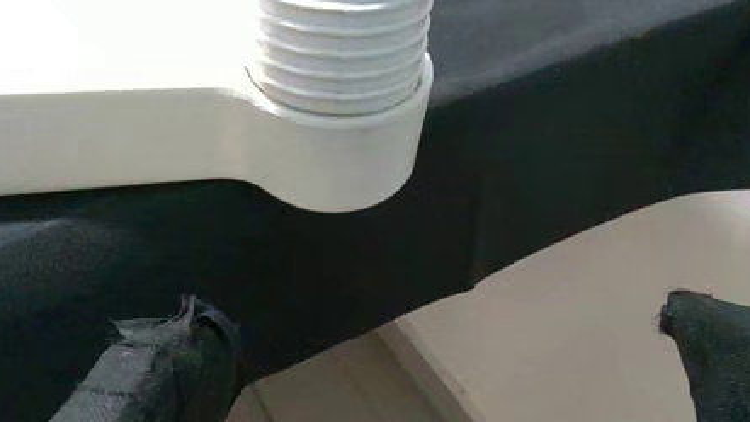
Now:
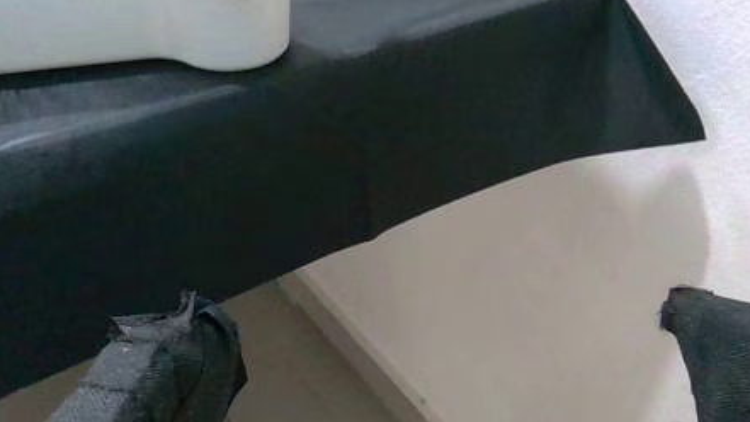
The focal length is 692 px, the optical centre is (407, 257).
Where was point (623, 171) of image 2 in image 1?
[738, 202]
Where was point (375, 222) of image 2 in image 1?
[474, 264]
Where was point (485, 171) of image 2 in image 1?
[592, 203]
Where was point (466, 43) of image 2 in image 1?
[597, 66]
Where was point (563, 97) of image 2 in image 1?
[688, 123]
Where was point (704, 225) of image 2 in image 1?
out of view
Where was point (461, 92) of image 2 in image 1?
[583, 122]
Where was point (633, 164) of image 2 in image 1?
out of view
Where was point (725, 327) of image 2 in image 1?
on the gripper
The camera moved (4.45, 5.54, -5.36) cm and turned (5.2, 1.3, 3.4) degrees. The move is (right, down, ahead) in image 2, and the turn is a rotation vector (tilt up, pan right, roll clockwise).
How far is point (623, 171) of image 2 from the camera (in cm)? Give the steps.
Same point in image 1: (738, 202)
Lens distortion: small
Without the rotation = (738, 202) rotated by (-5.2, -1.3, -3.4) degrees = (716, 246)
Parallax in x = 716 − 623 = 93 px
Pixels from centre = 716 − 407 = 309 px
Depth = (focal length × move right − pixels from centre × move ahead) ÷ parallax = (692 × 4.45 − 309 × (-5.36)) ÷ 93 = (3079.4 − (-1656.24)) ÷ 93 = 4735.64 ÷ 93 = 50.9 cm
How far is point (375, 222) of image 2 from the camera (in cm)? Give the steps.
Same point in image 1: (474, 264)
Lens distortion: small
Without the rotation = (474, 264) rotated by (-5.2, -1.3, -3.4) degrees = (461, 323)
Parallax in y = 323 − 222 = 101 px
Pixels from centre = 323 − 257 = 66 px
Depth = (focal length × move down − pixels from centre × move ahead) ÷ parallax = (692 × 5.54 − 66 × (-5.36)) ÷ 101 = (3833.68 − (-353.76)) ÷ 101 = 4187.44 ÷ 101 = 41.5 cm
